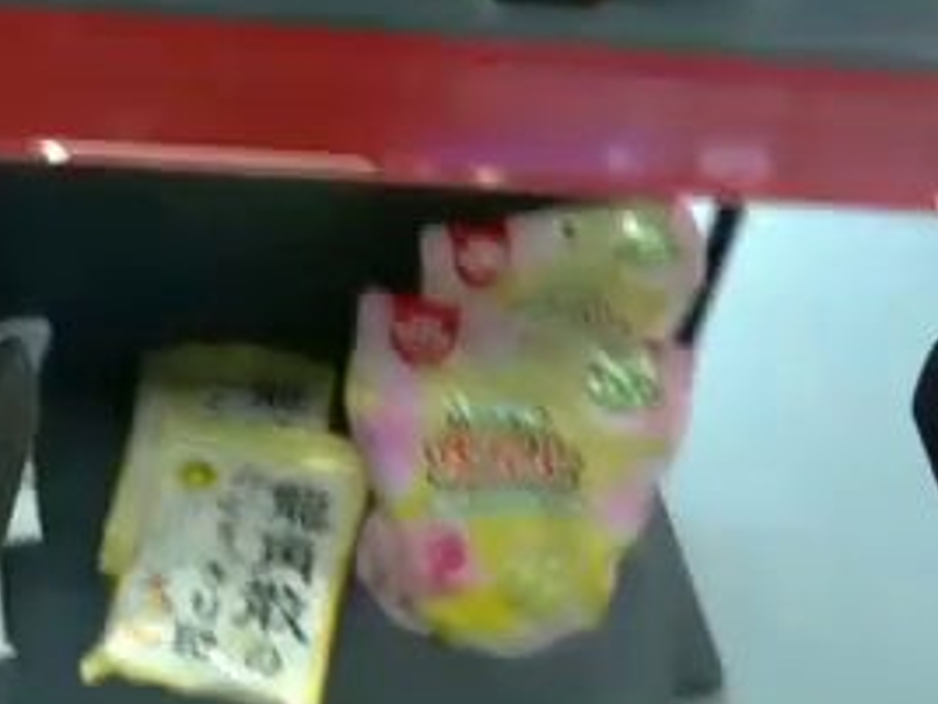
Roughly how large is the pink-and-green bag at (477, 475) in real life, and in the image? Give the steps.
Real span ≈ 15.5 cm
Edge pixels: (362, 451), (649, 513)
Apparent span = √((649 − 362)² + (513 − 451)²) = 294 px
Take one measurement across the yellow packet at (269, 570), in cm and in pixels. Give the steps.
Real span ≈ 11.9 cm
Edge pixels: (142, 544), (344, 586)
Apparent span = √((344 − 142)² + (586 − 544)²) = 206 px
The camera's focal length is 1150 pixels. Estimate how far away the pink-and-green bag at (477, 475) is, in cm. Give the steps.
Depth = focal length × real span / apparent span = 1150 × 15.5 / 294 = 60.6 cm
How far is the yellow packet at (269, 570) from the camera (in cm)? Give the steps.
Depth = focal length × real span / apparent span = 1150 × 11.9 / 206 = 66.4 cm
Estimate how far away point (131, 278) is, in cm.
76.7
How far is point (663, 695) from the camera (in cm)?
66.3
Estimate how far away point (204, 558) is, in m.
0.662
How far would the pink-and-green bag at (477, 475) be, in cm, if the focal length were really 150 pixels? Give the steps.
Depth = focal length × real span / apparent span = 150 × 15.5 / 294 = 7.9 cm
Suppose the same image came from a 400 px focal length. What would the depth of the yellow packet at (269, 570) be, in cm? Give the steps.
Depth = focal length × real span / apparent span = 400 × 11.9 / 206 = 23.1 cm
